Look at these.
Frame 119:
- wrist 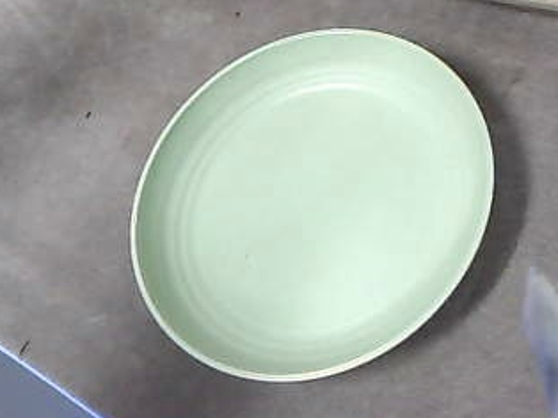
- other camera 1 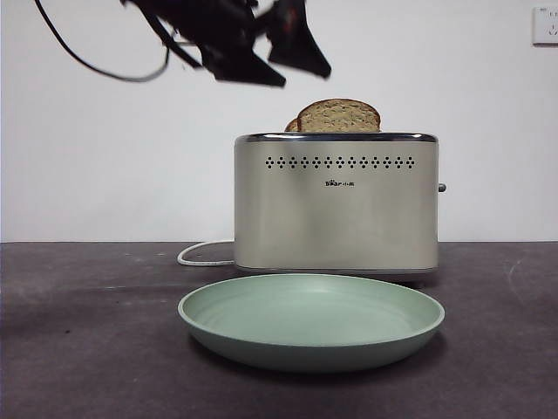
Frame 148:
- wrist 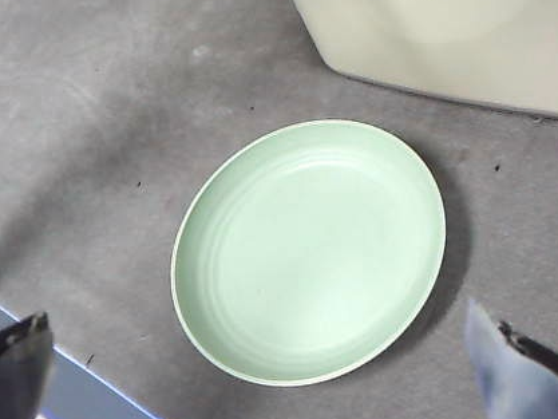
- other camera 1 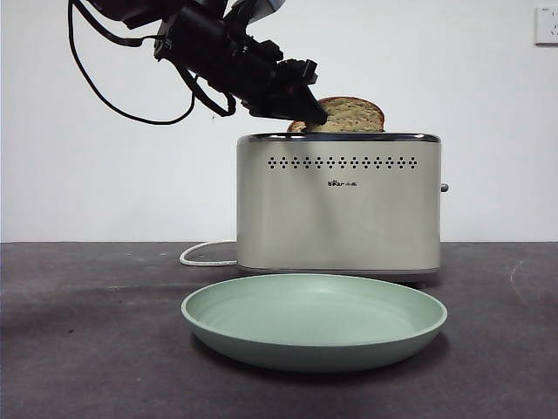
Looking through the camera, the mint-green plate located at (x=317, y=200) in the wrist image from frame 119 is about 43 centimeters away.
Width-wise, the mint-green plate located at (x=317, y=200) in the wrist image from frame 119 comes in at 20 centimeters.
